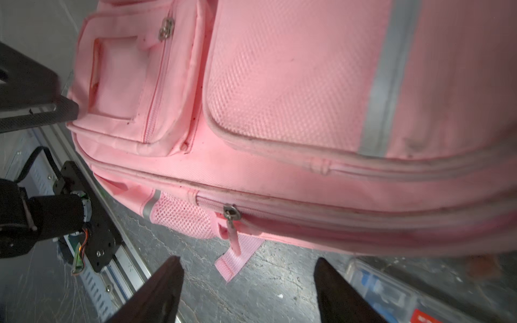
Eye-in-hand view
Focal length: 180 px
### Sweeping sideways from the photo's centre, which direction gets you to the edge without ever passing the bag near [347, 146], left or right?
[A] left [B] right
A

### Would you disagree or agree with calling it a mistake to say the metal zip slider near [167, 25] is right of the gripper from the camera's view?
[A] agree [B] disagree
A

